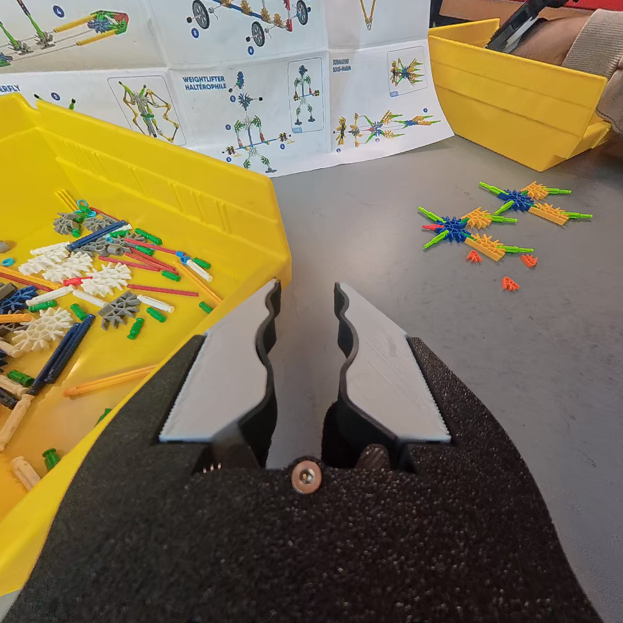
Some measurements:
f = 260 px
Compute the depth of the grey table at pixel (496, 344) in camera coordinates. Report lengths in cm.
Around 20.7 centimetres
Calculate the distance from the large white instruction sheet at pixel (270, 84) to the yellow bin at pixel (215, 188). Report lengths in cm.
Around 23.5 centimetres
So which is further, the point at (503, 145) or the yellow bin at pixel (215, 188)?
The point at (503, 145)
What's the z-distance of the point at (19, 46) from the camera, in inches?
Around 9.0 inches
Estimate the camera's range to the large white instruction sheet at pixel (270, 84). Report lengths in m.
Around 0.317 metres
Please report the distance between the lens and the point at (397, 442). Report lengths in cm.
Around 6.3 centimetres
